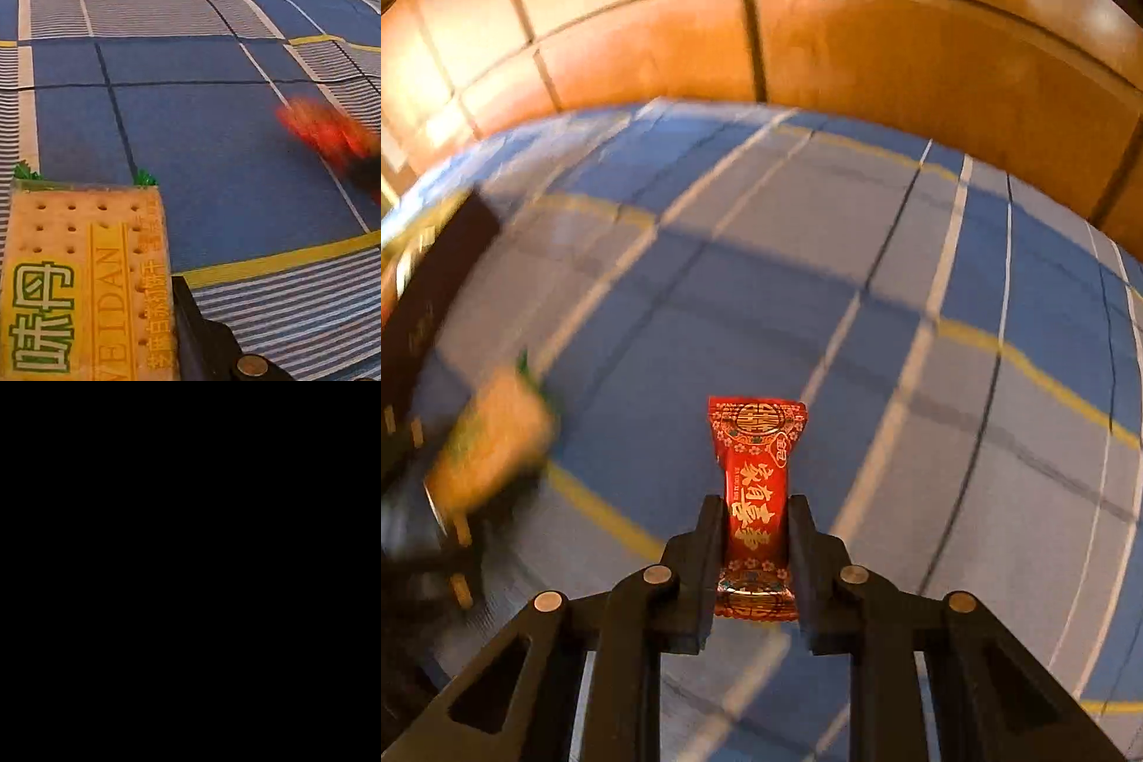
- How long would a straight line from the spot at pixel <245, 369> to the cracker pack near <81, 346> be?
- 38 millimeters
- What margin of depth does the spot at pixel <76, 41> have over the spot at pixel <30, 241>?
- By about 111 millimeters.
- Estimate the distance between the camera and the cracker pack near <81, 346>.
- Depth: 88 millimeters.
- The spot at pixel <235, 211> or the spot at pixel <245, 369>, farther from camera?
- The spot at pixel <235, 211> is further away.
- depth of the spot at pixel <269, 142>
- Estimated at 189 millimeters.
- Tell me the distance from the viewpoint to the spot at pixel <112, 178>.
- Its depth is about 154 millimeters.
